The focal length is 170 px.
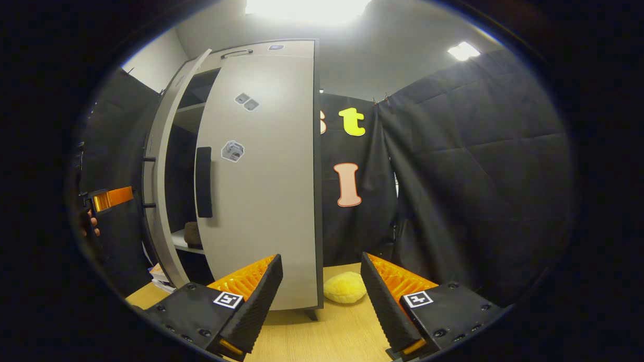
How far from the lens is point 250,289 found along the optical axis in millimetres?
81

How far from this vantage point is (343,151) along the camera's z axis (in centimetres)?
111.5

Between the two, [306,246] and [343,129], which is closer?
[306,246]

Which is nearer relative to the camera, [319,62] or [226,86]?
[226,86]

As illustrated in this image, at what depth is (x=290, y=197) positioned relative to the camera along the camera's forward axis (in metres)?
0.312

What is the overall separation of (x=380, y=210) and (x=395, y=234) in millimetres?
227

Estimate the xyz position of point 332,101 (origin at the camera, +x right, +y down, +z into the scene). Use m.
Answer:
(0.078, -0.700, 1.165)

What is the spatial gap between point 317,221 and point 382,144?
3.269 feet

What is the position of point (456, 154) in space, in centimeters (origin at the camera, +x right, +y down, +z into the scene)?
(62.7, -14.7, 58.6)

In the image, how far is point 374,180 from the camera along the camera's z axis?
1105 mm

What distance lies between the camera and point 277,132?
302 millimetres

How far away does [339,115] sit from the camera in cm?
115.2

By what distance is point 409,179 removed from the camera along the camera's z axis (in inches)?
35.70

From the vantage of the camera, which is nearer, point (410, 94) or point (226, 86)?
point (226, 86)

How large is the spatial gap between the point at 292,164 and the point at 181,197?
0.510m

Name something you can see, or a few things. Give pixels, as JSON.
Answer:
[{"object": "wooden table", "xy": [321, 340]}]

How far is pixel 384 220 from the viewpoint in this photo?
106.4 centimetres

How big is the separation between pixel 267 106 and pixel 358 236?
103.6 cm
